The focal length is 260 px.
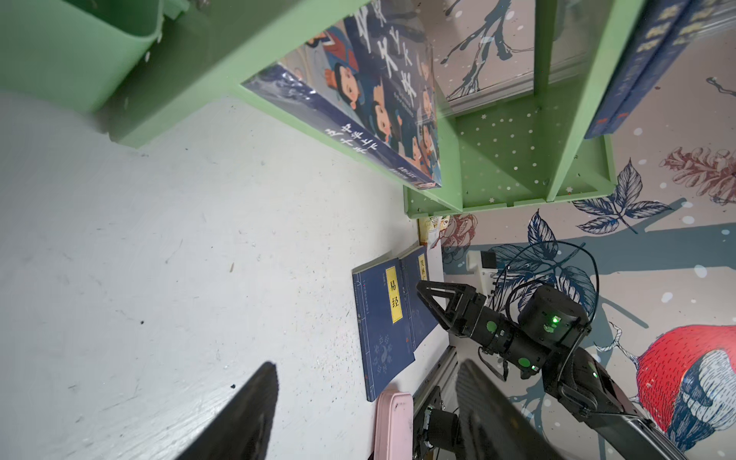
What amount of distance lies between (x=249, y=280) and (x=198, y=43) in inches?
7.49

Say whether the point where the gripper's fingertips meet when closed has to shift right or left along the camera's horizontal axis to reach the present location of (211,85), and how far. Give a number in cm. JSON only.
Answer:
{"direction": "left", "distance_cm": 6.9}

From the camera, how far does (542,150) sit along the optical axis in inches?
18.43

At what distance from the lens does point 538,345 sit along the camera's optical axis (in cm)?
37.9

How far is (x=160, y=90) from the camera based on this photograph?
0.436ft

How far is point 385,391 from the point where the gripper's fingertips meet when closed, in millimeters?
409

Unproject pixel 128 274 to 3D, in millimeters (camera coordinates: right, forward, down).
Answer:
(-163, 177, 32)

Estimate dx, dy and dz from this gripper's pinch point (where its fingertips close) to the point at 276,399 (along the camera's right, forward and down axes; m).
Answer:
(-0.032, 0.000, 0.009)

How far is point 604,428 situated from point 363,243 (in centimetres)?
40.8

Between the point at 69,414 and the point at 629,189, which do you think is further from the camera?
the point at 629,189

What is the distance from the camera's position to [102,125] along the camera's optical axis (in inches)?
6.77

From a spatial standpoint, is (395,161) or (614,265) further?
(614,265)

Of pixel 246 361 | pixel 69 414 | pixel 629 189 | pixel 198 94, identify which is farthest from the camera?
pixel 629 189

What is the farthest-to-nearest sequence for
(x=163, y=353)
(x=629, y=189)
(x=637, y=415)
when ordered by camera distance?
(x=629, y=189)
(x=637, y=415)
(x=163, y=353)

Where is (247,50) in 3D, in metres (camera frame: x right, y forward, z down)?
(-0.045, 0.098, -0.062)

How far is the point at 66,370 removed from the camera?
0.492ft

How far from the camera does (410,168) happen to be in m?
0.235

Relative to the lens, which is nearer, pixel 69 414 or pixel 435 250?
pixel 69 414

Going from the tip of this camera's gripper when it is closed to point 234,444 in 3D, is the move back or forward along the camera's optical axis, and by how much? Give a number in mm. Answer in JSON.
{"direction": "back", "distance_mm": 29}

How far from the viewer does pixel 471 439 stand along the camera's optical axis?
8.2 centimetres

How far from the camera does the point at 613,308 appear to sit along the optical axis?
62.5 centimetres

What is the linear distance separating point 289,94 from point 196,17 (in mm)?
52

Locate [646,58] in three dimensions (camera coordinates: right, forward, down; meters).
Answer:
(0.117, 0.108, -0.065)

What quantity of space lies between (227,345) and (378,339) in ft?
0.841

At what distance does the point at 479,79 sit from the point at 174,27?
800mm

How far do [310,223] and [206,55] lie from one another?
0.228 metres

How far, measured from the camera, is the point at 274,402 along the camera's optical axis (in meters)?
0.093
